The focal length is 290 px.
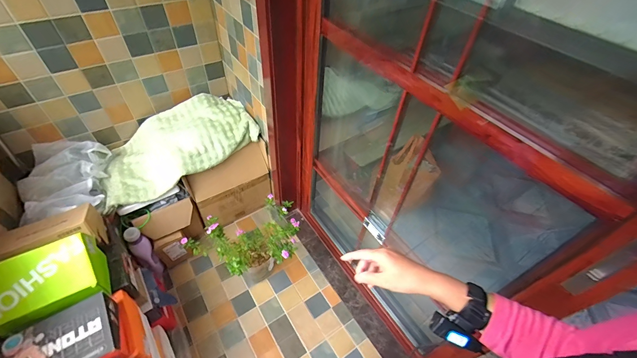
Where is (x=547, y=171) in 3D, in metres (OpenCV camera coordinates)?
(0.429, -0.014, 0.550)

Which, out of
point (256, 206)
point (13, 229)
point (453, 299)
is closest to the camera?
point (453, 299)

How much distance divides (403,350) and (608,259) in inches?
42.02

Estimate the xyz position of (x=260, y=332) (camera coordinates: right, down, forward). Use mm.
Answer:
(-271, 715, 1370)

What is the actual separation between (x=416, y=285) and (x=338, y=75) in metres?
1.42

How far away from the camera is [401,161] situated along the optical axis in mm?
1693

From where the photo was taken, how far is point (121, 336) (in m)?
0.88

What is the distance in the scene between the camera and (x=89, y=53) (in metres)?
1.26

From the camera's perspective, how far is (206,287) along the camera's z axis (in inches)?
59.21

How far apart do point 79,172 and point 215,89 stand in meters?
0.78

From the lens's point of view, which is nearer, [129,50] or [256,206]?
[129,50]

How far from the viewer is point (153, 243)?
142.2cm

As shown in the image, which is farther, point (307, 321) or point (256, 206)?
point (256, 206)

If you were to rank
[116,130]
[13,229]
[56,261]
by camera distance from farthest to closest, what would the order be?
[116,130] > [13,229] > [56,261]

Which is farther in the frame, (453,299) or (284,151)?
(284,151)

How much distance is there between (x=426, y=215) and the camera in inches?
76.45

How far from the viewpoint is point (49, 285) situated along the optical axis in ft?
2.91

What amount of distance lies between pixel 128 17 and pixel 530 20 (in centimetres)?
202.3

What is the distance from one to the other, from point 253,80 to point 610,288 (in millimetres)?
1315

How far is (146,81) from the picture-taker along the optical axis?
1454 mm

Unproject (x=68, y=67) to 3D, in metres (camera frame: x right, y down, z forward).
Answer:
(-1.062, -0.475, 1.247)

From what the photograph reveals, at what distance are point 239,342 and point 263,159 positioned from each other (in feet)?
2.96

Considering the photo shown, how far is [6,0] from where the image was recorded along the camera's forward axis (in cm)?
102.3
